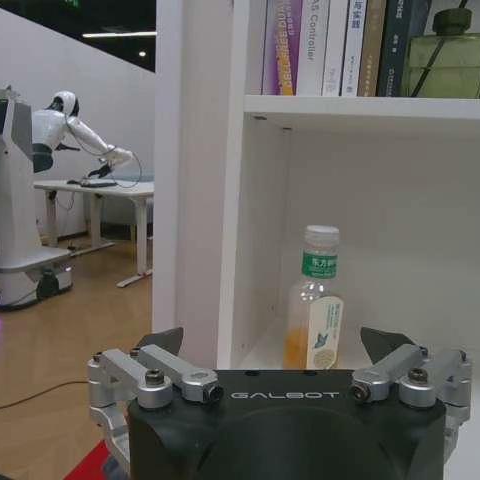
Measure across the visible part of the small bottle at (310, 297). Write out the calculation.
Real span ≈ 6.1 cm
Opposite edges: (289, 295), (341, 300)
Span in the image = sqrt((341 - 289)^2 + (300 - 295)^2) = 52 px
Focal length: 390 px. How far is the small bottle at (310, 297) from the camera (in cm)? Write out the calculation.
Distance from the camera = focal length * real span / span in the image = 390 * 6.1 / 52 = 45.8 cm
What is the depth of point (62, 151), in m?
3.891
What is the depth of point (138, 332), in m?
2.246
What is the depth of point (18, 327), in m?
2.227
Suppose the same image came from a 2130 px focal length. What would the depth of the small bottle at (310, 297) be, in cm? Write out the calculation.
Distance from the camera = focal length * real span / span in the image = 2130 * 6.1 / 52 = 249.9 cm
